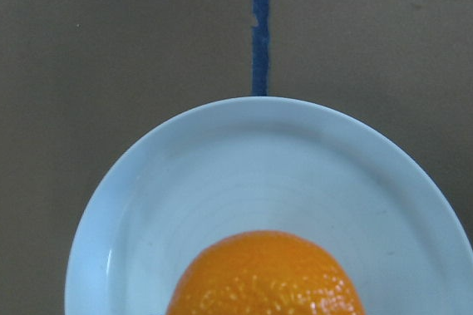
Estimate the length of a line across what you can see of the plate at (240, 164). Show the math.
Real size ≈ 17.0 cm
Opposite edges: (85, 210), (452, 210)
Apparent size = 452 - 85 = 367 px
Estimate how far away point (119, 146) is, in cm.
21.6
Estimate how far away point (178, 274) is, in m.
0.197
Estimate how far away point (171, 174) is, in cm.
20.1
